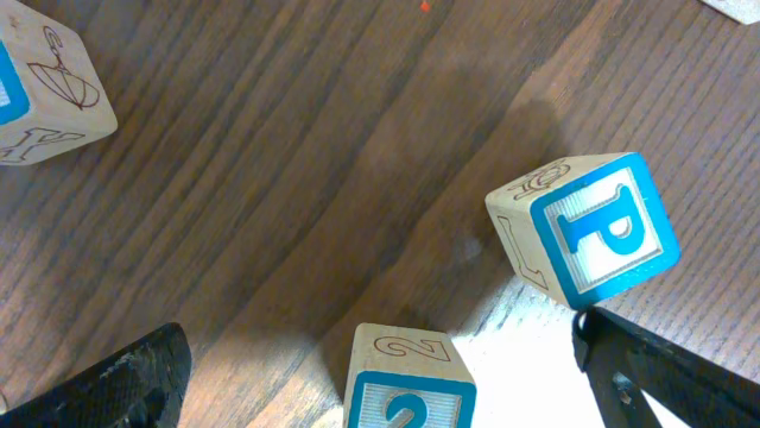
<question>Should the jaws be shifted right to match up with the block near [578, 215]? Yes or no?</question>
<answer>yes</answer>
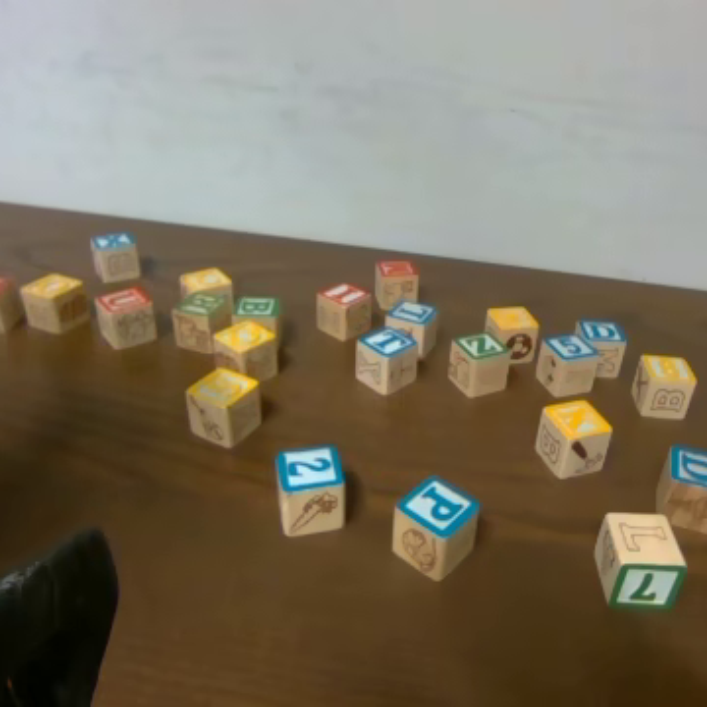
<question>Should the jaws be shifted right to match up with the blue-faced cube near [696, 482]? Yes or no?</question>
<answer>yes</answer>
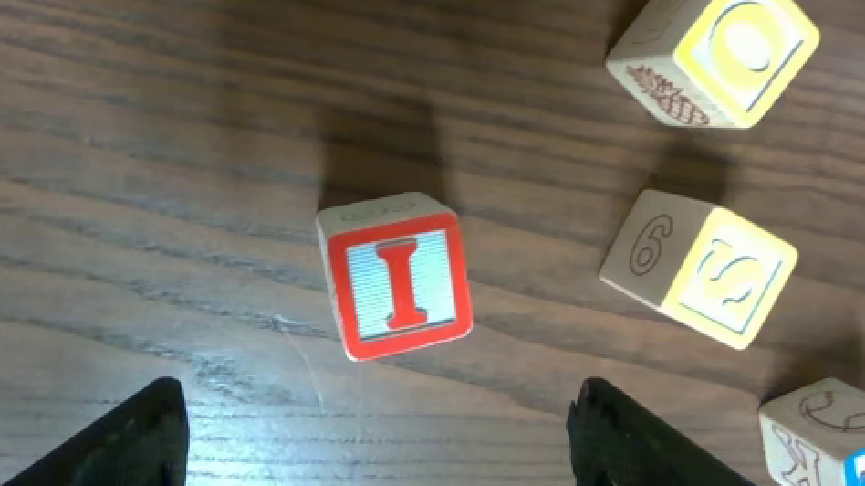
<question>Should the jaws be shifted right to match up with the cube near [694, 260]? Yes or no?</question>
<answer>yes</answer>
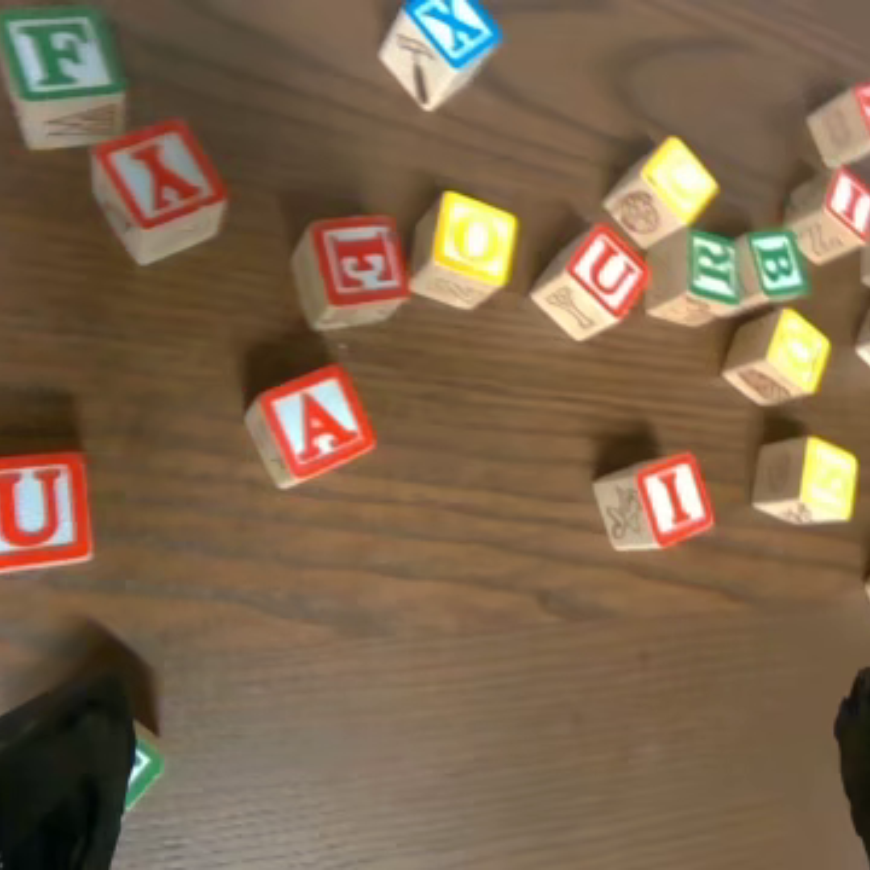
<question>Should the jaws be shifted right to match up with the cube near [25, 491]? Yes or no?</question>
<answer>no</answer>
